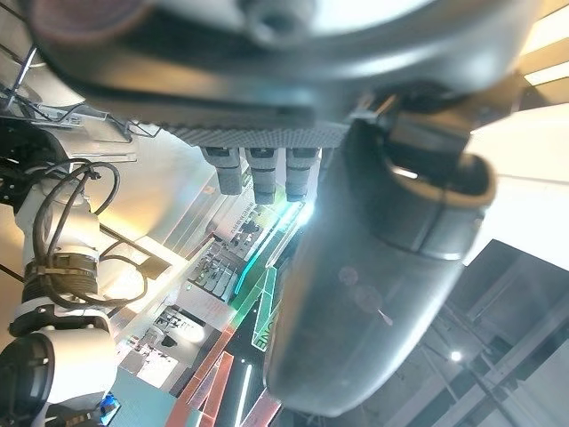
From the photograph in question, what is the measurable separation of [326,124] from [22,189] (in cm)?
47.2

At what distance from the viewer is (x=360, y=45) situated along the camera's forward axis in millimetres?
43

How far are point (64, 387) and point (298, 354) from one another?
332mm

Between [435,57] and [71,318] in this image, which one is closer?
[435,57]

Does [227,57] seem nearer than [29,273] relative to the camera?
Yes

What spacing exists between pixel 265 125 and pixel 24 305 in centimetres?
39.5

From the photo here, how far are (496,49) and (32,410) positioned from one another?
408 mm

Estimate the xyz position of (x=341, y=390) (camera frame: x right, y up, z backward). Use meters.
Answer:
(0.011, -0.042, -0.069)

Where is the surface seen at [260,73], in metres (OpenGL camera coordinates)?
(-0.006, 0.027, -0.047)

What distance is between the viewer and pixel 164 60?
46mm

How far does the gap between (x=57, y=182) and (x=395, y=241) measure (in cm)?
46.3

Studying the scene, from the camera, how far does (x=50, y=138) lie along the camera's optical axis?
1.338 feet

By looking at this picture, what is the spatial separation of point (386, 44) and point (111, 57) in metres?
0.046

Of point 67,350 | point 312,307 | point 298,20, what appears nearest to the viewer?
point 298,20

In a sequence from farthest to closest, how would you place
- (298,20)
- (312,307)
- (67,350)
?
(67,350)
(312,307)
(298,20)

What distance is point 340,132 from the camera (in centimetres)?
7.6

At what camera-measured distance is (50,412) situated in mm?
266

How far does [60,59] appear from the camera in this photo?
1.83 inches

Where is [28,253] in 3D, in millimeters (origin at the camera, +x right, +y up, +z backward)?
(-325, -34, -326)

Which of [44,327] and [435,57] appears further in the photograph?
[44,327]

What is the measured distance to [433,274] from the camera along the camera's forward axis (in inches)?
2.06

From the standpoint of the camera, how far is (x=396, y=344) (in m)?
0.062

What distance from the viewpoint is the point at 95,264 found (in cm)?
35.3
